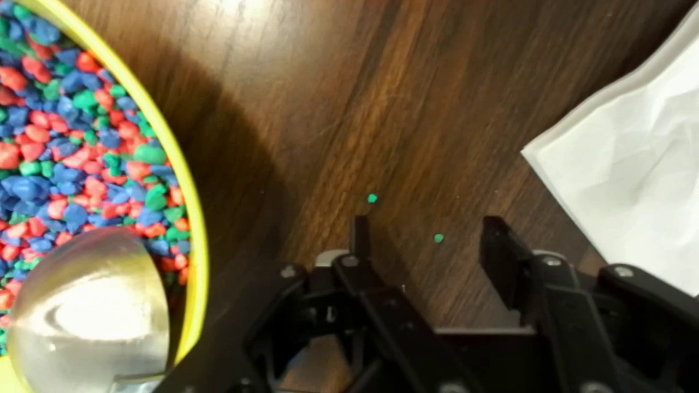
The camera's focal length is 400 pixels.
Q1. What's the distance from my viewpoint to pixel (624, 248) in meters? Just the number.
A1. 0.196

Q2. What's the distance from my viewpoint to pixel (228, 270) in meters? Just the number.
A2. 0.193

Q3. What's the distance from my viewpoint to pixel (622, 23) in meters? Just the number.
A3. 0.168

Q4. What's the distance from my viewpoint to pixel (525, 63) in meters? Just the number.
A4. 0.171

